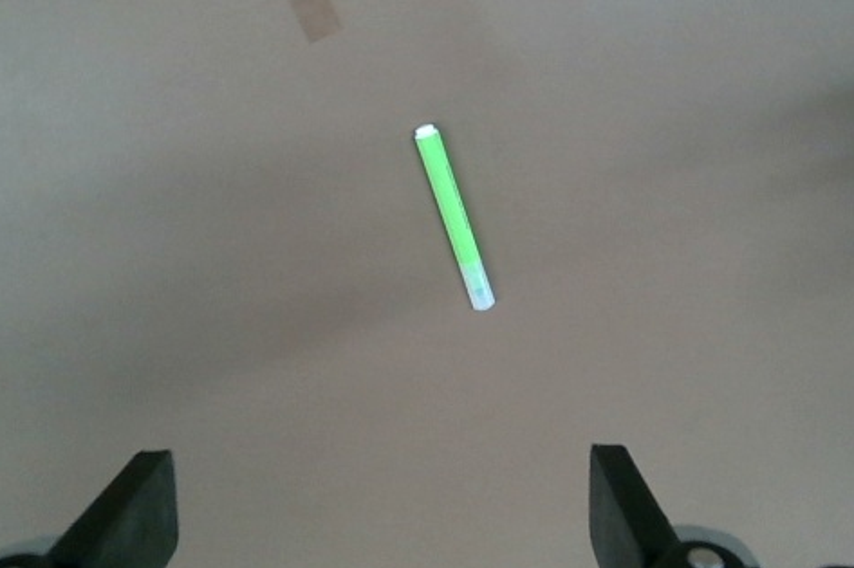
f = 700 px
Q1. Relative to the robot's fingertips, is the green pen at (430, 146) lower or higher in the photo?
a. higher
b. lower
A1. a.

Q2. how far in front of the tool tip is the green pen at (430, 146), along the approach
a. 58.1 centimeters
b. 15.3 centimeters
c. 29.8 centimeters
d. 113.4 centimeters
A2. c.

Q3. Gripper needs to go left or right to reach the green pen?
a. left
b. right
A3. b.

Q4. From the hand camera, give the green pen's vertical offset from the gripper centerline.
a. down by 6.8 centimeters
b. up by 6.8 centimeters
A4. b.

